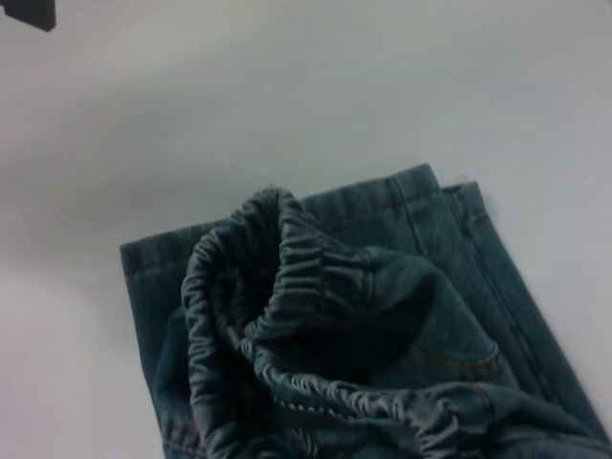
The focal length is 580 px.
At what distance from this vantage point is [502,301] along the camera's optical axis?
28.9cm

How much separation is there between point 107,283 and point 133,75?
133 millimetres

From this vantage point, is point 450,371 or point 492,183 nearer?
point 450,371

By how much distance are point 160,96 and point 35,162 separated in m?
0.08

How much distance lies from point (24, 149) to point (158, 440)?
18.4cm

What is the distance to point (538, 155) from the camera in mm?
327

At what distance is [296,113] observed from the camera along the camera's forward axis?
34.1 centimetres

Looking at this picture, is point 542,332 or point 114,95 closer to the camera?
point 542,332

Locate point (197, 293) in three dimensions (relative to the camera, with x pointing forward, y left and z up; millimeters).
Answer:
(235, 46, -25)

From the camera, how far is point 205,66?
356 mm

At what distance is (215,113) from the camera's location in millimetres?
343

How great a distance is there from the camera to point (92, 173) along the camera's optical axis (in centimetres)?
32.9

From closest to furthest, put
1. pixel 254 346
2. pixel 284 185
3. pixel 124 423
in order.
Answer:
pixel 254 346
pixel 124 423
pixel 284 185

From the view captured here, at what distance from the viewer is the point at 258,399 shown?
0.792 ft

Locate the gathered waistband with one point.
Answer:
(278, 288)

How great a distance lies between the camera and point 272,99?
13.60 inches

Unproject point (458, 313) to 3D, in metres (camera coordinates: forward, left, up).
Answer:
(0.268, -0.067, -0.038)

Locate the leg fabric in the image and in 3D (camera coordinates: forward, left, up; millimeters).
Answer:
(459, 249), at (294, -75, -9)

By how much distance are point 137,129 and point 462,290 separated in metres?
0.20
